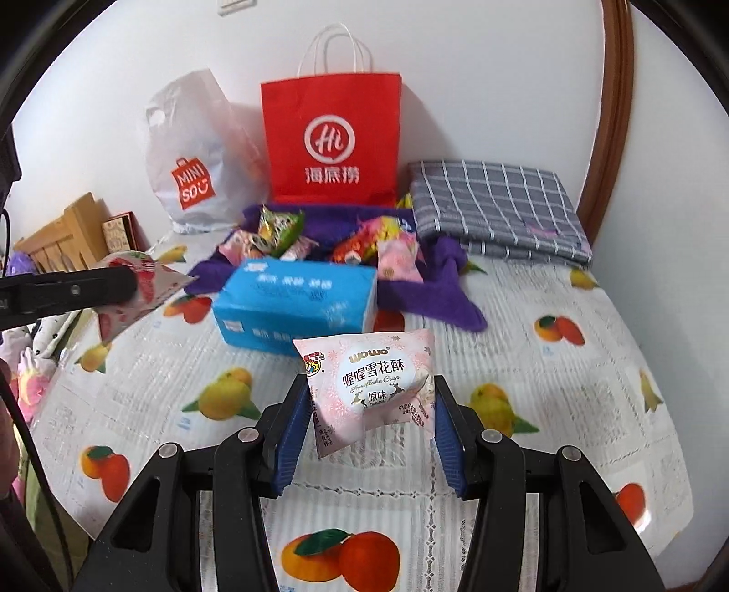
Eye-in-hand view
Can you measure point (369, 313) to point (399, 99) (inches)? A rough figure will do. 13 inches.
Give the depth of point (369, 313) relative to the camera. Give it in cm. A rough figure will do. 26 centimetres.
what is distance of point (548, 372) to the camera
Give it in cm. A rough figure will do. 25 centimetres.
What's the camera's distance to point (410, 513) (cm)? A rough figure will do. 16 centimetres.
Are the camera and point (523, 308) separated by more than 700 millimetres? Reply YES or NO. NO.
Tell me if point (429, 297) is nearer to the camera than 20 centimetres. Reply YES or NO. NO.
